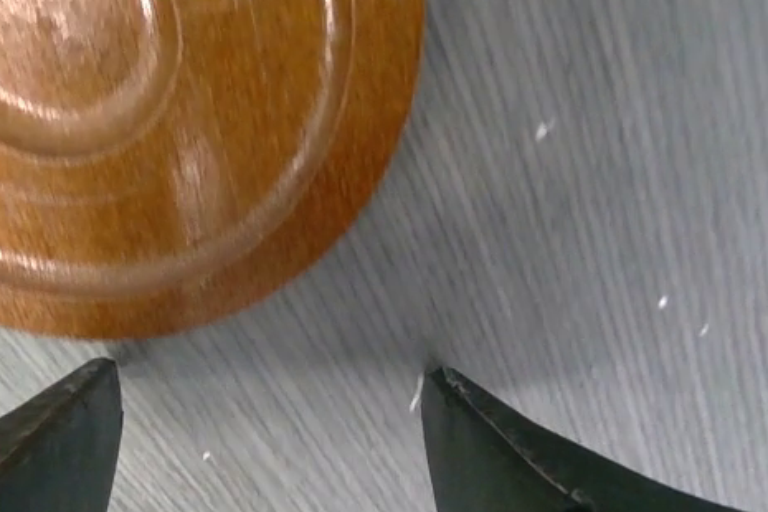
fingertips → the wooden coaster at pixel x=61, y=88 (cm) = 7.0
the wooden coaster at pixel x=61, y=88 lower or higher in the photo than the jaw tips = higher
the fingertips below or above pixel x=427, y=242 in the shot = below
